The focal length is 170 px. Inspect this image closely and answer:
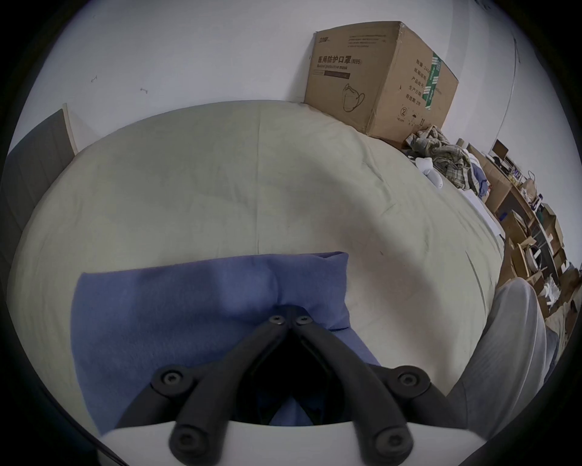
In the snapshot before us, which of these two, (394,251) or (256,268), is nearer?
(256,268)

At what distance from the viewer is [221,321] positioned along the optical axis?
0.105m

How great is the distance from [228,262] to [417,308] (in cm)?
19.3

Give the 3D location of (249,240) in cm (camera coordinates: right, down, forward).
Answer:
(-4.0, 0.7, 16.5)

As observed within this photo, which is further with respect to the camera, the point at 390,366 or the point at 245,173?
the point at 245,173

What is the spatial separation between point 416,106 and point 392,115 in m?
0.156

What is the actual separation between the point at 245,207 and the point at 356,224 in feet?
0.437

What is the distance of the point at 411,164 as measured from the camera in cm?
40.4

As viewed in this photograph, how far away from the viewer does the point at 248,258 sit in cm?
13.3

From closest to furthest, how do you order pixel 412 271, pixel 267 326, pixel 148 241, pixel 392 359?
pixel 267 326 < pixel 392 359 < pixel 148 241 < pixel 412 271

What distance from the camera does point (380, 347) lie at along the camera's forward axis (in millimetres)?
114

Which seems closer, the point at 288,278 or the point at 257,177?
the point at 288,278

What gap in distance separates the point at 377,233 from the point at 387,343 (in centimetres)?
12.8

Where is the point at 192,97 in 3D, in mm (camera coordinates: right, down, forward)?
(-526, -723, 617)

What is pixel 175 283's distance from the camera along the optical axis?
109 millimetres

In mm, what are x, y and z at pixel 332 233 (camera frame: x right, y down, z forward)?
(46, 0, 186)

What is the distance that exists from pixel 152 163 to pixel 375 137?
703 millimetres

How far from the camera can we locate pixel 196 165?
0.239 meters

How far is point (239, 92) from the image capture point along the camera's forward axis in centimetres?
70.4

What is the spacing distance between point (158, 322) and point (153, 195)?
0.590ft

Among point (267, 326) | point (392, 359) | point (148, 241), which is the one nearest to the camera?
point (267, 326)

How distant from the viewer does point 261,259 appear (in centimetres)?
13.2

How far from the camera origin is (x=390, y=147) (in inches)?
18.81
